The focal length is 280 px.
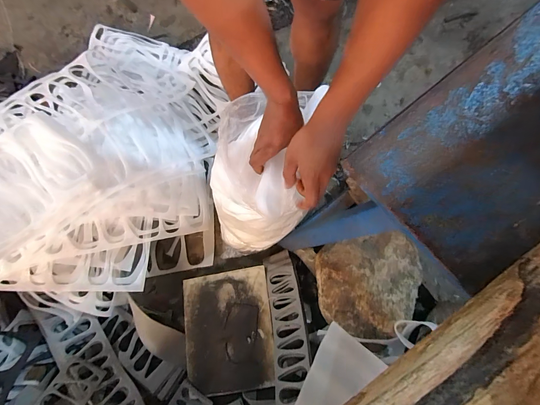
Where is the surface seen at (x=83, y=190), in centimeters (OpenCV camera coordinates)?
(-43.1, -2.8, 63.2)

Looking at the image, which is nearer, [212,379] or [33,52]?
[212,379]

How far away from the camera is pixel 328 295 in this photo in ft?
2.267

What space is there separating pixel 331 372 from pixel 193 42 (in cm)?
114.2

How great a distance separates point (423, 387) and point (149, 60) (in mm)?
1139

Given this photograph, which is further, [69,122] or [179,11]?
[179,11]

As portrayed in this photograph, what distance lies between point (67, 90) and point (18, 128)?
0.544 feet

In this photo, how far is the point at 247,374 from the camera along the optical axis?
0.729 m

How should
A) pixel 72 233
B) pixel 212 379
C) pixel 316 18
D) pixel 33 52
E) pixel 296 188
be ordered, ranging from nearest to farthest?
pixel 296 188 < pixel 316 18 < pixel 72 233 < pixel 212 379 < pixel 33 52

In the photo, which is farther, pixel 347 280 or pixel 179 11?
pixel 179 11

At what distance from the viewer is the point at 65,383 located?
2.060 ft

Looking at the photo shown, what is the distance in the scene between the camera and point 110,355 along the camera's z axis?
710 millimetres

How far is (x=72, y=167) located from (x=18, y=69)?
0.696 m

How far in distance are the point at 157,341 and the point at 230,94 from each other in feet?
2.310

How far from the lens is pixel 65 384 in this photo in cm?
64.8

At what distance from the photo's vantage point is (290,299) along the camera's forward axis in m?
0.753

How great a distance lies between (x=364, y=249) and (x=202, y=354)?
52.8 cm

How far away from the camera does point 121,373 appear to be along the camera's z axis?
2.274 feet

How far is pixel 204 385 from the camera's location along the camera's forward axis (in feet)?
2.403

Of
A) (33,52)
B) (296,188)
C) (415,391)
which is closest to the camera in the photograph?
(415,391)

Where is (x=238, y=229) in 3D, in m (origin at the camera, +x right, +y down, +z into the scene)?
(-0.077, 0.066, 0.677)

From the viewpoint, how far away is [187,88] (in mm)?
961

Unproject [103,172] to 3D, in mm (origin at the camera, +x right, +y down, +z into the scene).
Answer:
(-404, -73, 666)
